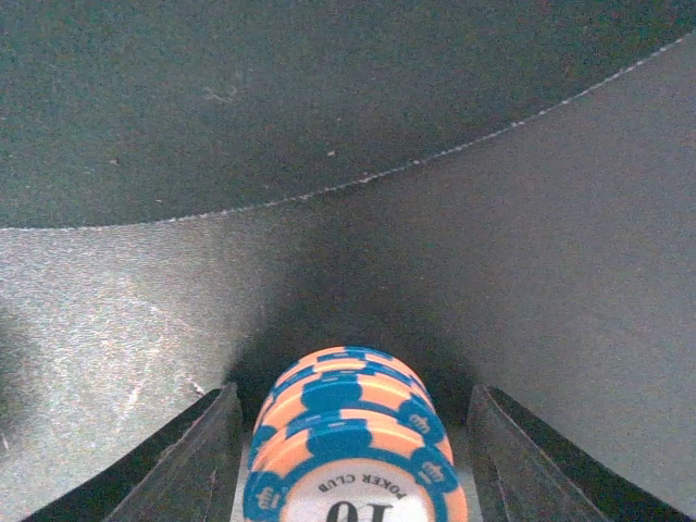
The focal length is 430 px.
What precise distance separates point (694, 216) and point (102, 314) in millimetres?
126

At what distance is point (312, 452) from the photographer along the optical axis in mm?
71

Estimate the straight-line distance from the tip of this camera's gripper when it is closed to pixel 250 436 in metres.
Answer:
0.03

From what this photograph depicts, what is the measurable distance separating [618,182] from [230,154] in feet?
0.26

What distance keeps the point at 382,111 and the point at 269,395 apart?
6.2 cm

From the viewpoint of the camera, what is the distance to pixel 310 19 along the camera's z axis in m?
0.08

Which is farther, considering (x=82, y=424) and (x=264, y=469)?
(x=82, y=424)

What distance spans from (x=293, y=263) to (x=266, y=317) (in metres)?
0.01

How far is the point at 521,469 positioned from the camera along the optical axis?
0.220 feet

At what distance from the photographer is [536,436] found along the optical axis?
0.07 meters

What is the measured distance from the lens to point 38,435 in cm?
9.7

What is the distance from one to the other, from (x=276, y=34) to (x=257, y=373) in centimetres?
6.9

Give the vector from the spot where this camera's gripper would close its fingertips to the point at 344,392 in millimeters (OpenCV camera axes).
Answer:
(-3, -10, -19)

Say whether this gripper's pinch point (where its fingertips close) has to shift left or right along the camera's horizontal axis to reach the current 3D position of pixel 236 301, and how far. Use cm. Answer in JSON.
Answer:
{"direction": "left", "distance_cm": 2.5}

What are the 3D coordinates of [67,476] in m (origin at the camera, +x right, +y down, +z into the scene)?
(-0.065, 0.051, 0.100)

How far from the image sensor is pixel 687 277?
91mm

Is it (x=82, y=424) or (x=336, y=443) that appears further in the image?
(x=82, y=424)

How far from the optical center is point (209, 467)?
0.08 m

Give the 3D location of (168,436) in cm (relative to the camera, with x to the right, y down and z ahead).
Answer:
(-2.8, 2.8, 6.8)

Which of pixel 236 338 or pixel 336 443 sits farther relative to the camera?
pixel 236 338

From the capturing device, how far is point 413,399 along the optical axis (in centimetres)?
7.8

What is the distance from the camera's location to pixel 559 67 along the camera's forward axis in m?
0.08

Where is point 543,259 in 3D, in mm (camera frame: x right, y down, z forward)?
(42, -1, 89)

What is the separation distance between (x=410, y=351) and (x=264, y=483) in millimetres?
40
